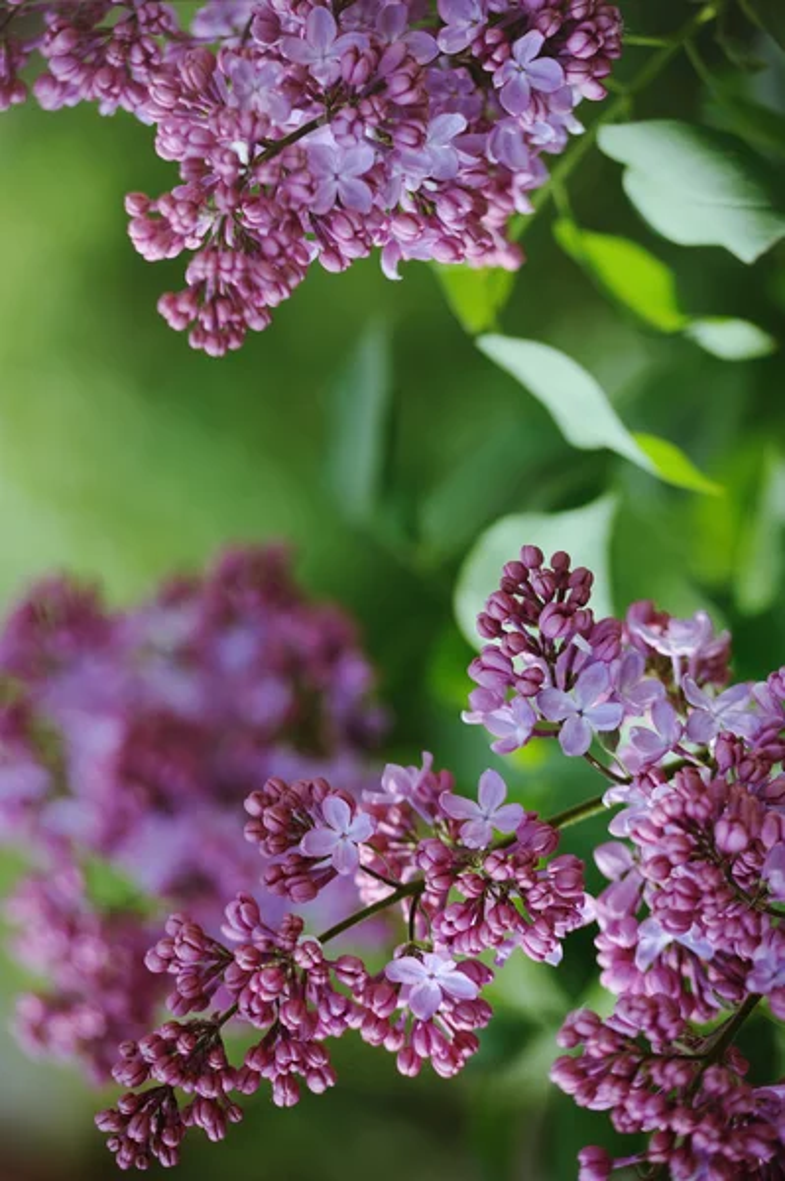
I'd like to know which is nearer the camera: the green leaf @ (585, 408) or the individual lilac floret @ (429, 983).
The individual lilac floret.
